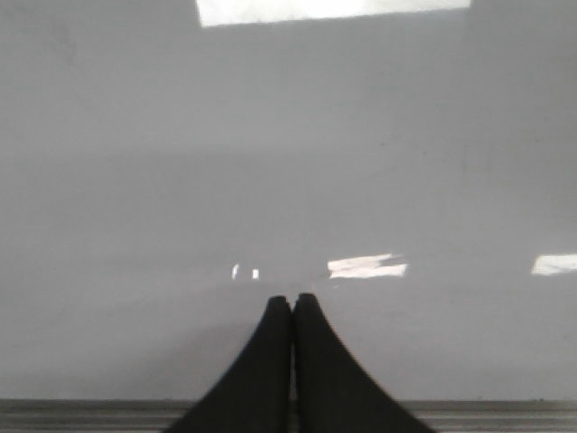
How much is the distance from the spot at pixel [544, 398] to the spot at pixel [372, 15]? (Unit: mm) Straight line: 141 mm.
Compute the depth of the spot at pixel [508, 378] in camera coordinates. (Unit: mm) Its depth is about 150 mm.
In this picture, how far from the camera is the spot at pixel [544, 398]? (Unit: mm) Maybe 147 mm.
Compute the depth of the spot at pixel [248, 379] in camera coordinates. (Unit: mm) Around 77 mm.
